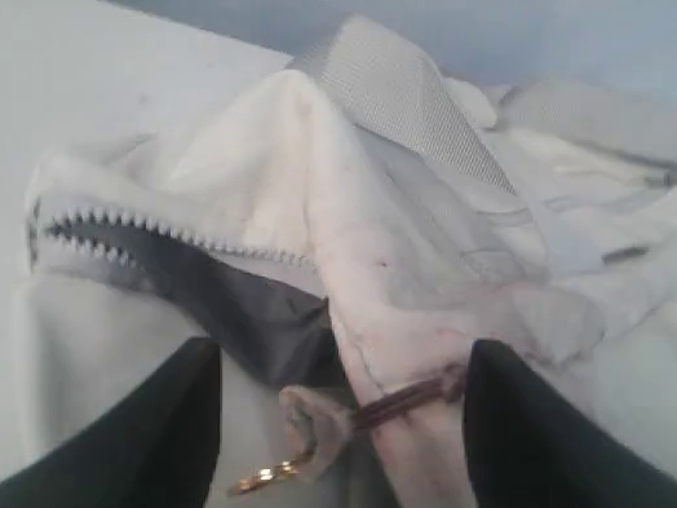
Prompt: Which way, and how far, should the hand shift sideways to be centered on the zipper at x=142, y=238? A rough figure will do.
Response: 6 cm to the left

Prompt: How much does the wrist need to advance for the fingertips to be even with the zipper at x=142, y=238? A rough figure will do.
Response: 6 cm

